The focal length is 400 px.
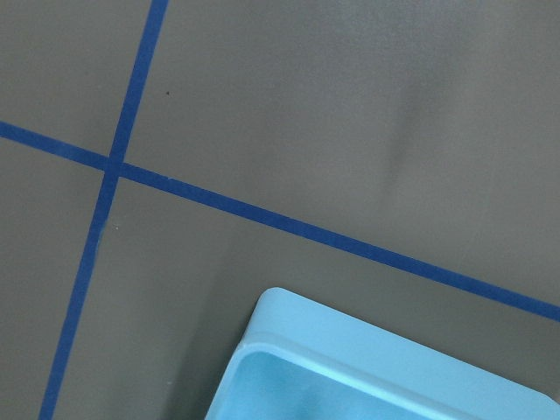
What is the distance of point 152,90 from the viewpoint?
0.917ft

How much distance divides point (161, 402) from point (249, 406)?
70mm

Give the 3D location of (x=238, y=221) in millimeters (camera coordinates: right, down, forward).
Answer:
(-30, 10, 290)

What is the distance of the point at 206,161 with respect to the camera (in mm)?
285

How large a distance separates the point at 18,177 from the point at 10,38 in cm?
9.7

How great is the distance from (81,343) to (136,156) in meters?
0.152

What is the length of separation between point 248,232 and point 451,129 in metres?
0.157

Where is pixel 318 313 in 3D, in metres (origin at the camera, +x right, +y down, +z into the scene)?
(0.026, 0.071, 0.274)

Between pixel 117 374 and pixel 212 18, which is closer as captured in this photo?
pixel 212 18

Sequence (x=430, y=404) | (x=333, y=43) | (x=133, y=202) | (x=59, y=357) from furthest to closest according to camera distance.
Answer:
(x=59, y=357) > (x=133, y=202) > (x=333, y=43) > (x=430, y=404)

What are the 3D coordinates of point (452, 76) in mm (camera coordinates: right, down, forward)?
(115, -88, 270)

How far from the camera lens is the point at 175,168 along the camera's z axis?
28.7 cm

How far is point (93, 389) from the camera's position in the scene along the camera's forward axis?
0.315 metres

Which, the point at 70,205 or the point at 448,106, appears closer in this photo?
the point at 448,106

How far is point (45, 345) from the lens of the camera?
0.311 meters

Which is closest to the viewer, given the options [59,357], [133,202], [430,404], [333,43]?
[430,404]

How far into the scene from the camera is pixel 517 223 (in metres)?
0.282

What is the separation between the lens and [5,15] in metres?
0.276

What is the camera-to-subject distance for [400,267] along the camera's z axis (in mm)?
289

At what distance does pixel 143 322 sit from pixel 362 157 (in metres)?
0.203

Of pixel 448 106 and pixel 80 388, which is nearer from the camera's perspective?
pixel 448 106

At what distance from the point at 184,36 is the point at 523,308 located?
1.004 ft

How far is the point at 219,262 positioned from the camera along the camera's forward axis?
0.296 meters
